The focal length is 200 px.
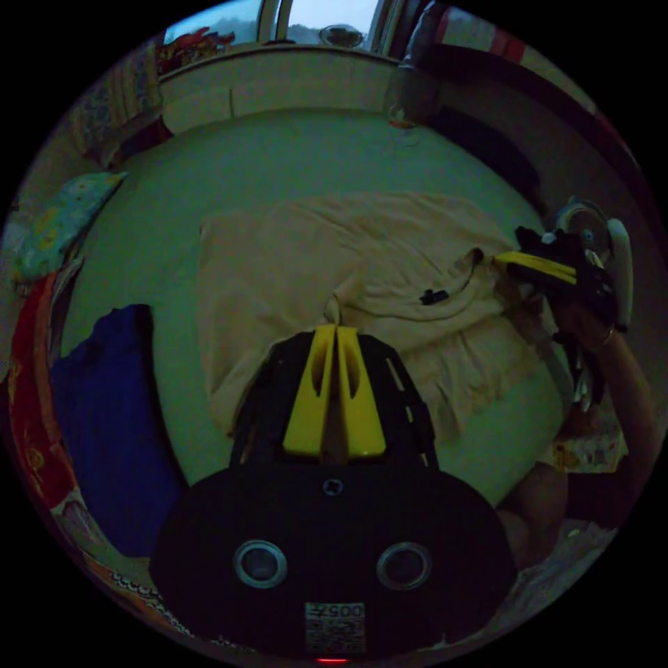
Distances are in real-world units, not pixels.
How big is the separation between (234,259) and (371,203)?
282mm

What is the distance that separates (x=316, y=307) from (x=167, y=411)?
252 millimetres

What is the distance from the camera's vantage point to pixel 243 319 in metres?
0.233

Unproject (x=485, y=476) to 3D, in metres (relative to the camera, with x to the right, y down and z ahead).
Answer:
(0.253, 0.232, 0.226)

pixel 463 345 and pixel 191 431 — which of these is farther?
pixel 463 345

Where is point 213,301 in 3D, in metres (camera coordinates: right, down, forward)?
(-0.168, -0.053, 0.231)

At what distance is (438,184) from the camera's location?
44.3 centimetres

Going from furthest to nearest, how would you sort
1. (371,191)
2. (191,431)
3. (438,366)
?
(371,191), (438,366), (191,431)

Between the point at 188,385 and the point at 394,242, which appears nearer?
the point at 188,385

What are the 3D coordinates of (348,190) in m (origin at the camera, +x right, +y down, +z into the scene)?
(0.024, -0.323, 0.349)

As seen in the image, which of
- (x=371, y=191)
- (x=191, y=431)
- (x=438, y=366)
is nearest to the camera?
(x=191, y=431)

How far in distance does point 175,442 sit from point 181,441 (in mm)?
10

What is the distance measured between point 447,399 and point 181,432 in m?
0.368

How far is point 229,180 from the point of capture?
13.11 inches

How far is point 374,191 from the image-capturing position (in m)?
0.355

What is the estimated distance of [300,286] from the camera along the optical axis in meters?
0.263

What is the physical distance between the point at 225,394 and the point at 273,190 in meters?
0.398

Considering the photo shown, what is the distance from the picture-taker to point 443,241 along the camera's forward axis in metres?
0.335

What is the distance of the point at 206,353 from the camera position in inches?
8.47

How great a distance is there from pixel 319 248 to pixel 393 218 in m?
0.170

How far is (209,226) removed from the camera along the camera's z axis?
0.884ft

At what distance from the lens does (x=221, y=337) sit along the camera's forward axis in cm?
22.2

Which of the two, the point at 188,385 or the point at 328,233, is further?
the point at 328,233
